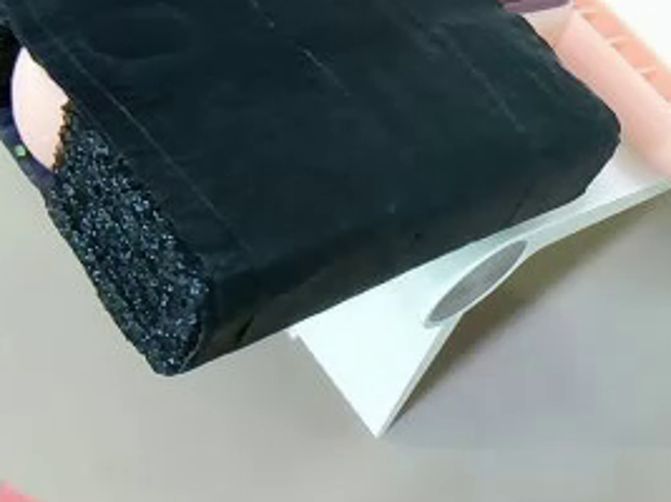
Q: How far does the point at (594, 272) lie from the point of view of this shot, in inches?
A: It's roughly 9.1 in from the lens.
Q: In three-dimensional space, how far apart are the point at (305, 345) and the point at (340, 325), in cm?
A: Approximately 3.0 cm.
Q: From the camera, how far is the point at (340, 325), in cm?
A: 22.7 cm.
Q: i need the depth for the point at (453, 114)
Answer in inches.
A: It's roughly 5.1 in from the lens.
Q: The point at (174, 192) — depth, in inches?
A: Somewhere near 3.9 in.
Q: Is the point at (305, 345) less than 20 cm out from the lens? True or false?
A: false
